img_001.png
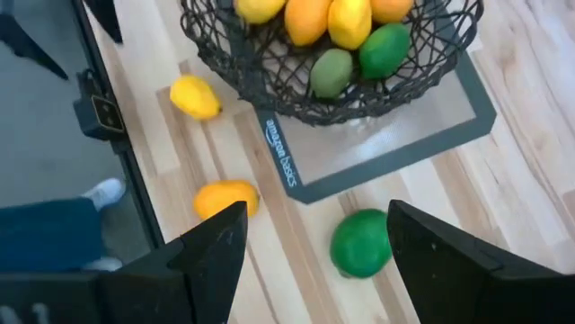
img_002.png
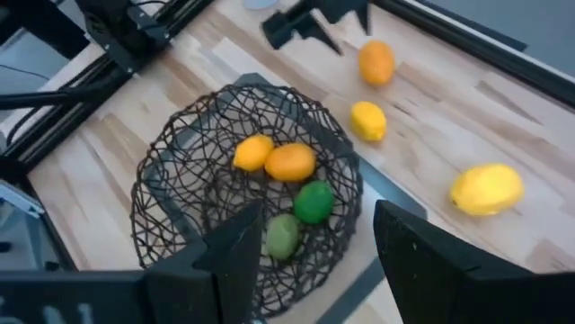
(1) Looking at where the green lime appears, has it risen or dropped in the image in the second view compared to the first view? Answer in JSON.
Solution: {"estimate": "dropped"}
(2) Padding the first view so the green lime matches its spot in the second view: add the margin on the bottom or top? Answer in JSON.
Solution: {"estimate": "top"}
